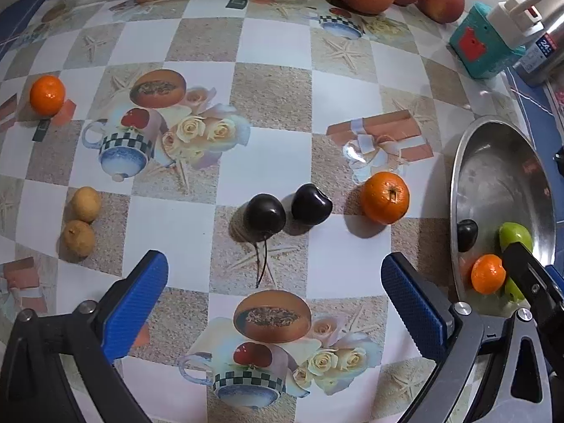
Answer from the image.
**Question:** From what you can see, is the dark cherry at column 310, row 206 too wide to fit between fingers opened to 0.48 in? Yes or no?
**Answer:** Yes

**Question:** Centring the orange at column 385, row 196 horizontally in the frame: does it need to travel right or left?
**Answer:** Left

**Question:** Please state how far the orange at column 385, row 196 has to travel left/right, up/down and forward/back, in directions relative to the camera, to get to the dark cherry at column 310, row 206.
**Answer:** 2.0 in to the left, 0.2 in down, 0.1 in forward

